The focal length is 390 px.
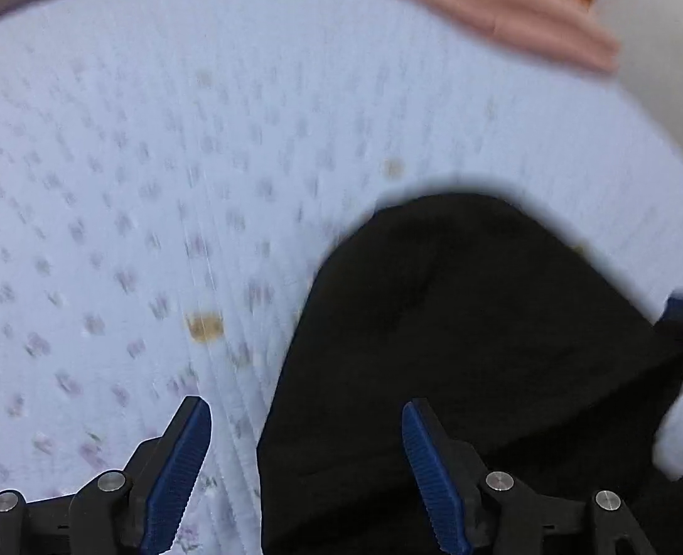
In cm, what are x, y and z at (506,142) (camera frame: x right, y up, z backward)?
(20.4, 16.6, -42.4)

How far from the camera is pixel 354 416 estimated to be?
169 mm

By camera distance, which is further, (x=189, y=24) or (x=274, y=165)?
(x=189, y=24)

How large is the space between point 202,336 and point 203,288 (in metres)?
0.033

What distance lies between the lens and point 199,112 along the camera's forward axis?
33.8 centimetres

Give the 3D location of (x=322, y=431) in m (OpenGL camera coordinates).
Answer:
(-0.008, -0.070, -0.166)

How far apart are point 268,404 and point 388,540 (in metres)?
0.098

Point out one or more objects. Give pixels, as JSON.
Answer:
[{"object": "black hooded garment", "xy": [462, 377]}]

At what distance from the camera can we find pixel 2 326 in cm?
18.3

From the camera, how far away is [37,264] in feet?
0.701

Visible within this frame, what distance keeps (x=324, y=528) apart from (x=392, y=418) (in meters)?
0.058

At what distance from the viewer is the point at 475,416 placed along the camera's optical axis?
0.543ft

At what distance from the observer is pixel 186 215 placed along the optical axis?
10.36 inches

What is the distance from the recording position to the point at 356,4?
0.659 meters

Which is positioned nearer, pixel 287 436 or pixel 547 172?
pixel 287 436

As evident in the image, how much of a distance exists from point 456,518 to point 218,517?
0.143 metres

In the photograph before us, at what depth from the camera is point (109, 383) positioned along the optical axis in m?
0.185

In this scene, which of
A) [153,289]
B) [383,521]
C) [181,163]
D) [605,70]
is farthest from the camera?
[605,70]
